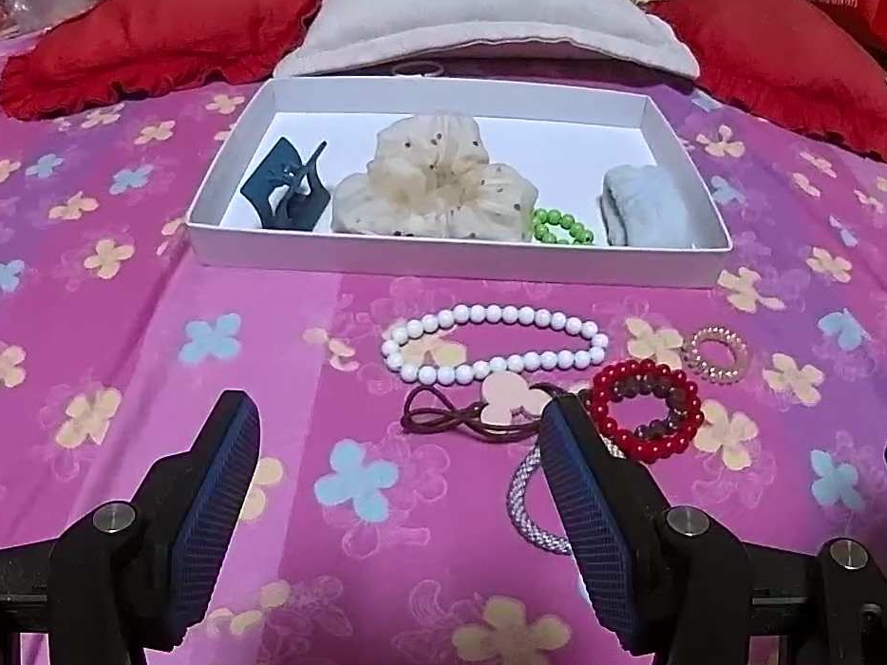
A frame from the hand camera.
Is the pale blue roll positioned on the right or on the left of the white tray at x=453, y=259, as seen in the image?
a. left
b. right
b
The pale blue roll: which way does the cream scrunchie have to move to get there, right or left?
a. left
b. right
b
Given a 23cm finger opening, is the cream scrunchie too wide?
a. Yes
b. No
b
